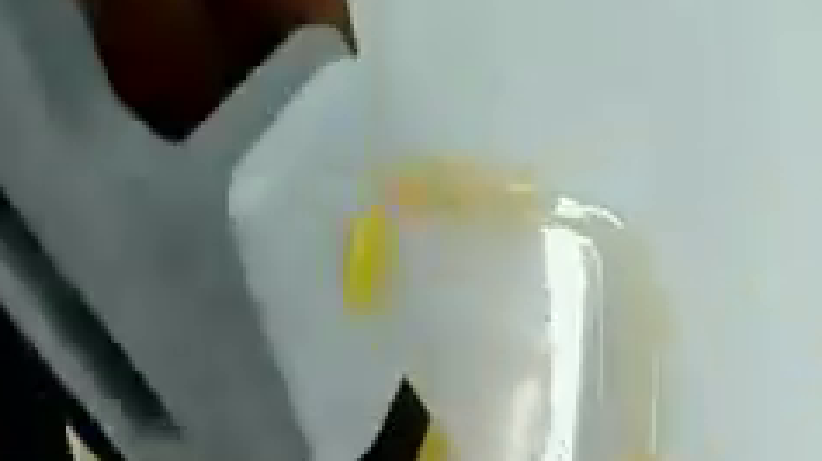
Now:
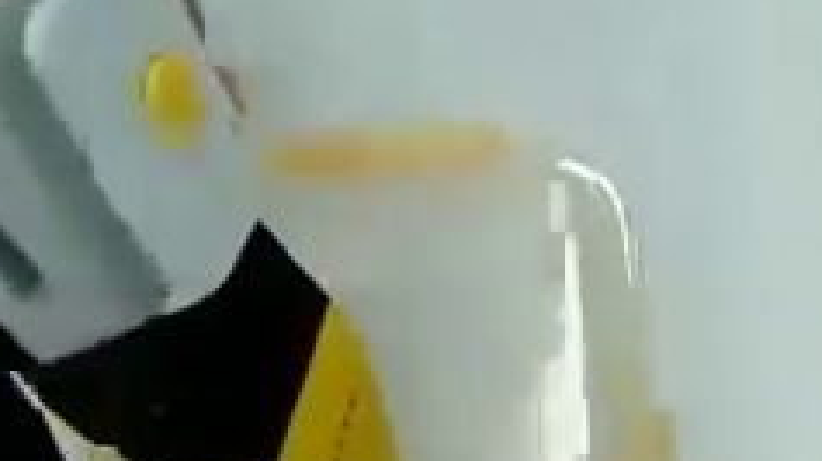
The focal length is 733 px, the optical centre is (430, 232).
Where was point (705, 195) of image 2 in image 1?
[739, 260]
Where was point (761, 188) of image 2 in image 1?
[792, 260]
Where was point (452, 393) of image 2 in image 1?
[472, 425]
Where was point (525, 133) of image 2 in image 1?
[571, 173]
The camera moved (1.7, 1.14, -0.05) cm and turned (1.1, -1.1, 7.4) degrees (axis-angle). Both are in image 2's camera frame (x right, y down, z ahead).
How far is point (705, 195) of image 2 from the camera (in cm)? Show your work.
Same point in image 1: (739, 260)
Lens distortion: too large to triangulate
Depth by eye ≈ 21.4 cm
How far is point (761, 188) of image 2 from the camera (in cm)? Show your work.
Same point in image 1: (792, 260)
Lens distortion: too large to triangulate
Depth by eye ≈ 21.1 cm
